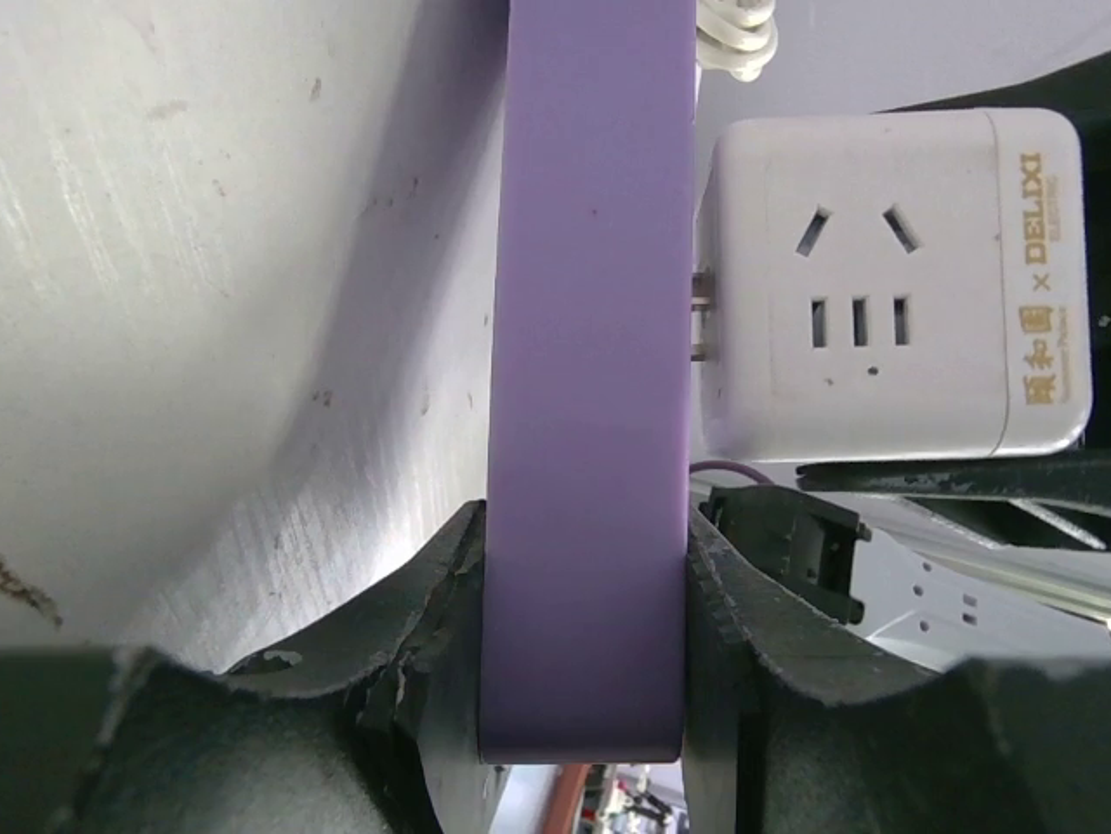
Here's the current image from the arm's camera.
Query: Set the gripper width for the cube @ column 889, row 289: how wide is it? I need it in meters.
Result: 0.067 m
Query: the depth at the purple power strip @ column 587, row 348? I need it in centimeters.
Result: 13.0 cm
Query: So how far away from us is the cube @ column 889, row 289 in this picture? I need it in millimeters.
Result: 136 mm
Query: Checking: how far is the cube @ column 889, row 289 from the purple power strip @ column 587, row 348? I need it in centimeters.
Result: 5.6 cm
